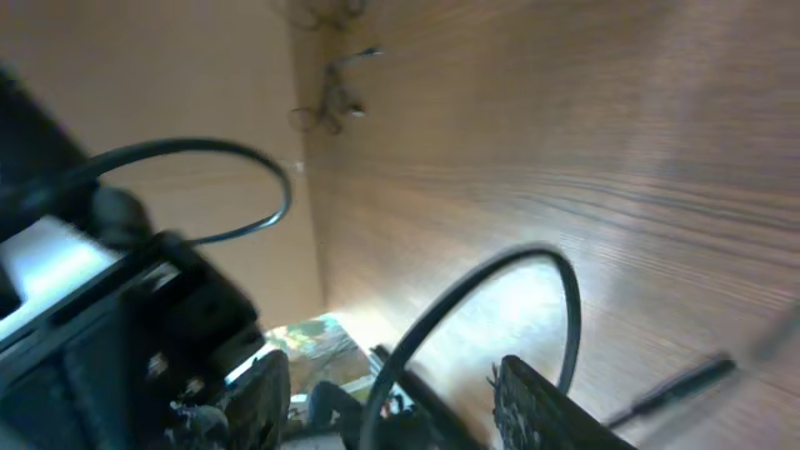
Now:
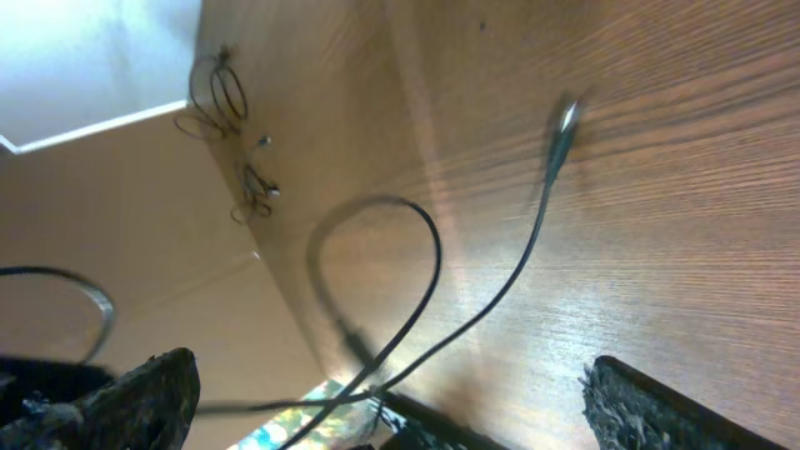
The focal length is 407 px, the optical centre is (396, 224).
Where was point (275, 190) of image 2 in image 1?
[358, 111]
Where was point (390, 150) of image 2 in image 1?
[566, 132]
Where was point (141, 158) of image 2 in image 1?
[217, 17]
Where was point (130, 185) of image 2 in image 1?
[196, 43]
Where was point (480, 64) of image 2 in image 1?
out of view
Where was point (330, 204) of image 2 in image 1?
[429, 155]
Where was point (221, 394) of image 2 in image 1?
hidden
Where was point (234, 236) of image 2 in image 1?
[284, 139]
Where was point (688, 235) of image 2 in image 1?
out of view
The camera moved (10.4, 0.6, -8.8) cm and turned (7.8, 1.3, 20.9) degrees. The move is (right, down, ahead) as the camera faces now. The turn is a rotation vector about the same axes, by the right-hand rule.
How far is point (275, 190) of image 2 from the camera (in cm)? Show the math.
Match in image 1: (358, 111)
Lens distortion: small
With the camera's turn undone = (358, 111) rotated by (-7.8, -1.3, -20.9) degrees = (323, 189)
Disparity in x = 323 - 275 = 48 px
Pixels from centre = 323 - 396 = -73 px
Depth = (focal length · move right - pixels from centre · move ahead) / disparity = (407 · 10.4 - (-73) · (-8.8)) / 48 = (4232.8 - 642.4) / 48 = 3590.4 / 48 = 74.8 cm
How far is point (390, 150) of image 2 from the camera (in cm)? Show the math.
Match in image 1: (566, 132)
Lens distortion: small
With the camera's turn undone = (566, 132) rotated by (-7.8, -1.3, -20.9) degrees = (518, 138)
Disparity in x = 518 - 390 = 128 px
Pixels from centre = 518 - 396 = 122 px
Depth = (focal length · move right - pixels from centre · move ahead) / disparity = (407 · 10.4 - 122 · (-8.8)) / 128 = (4232.8 - (-1073.6)) / 128 = 5306.4 / 128 = 41.5 cm
